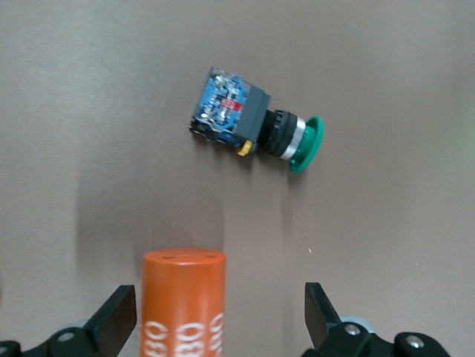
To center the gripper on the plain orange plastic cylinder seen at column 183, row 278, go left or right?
left

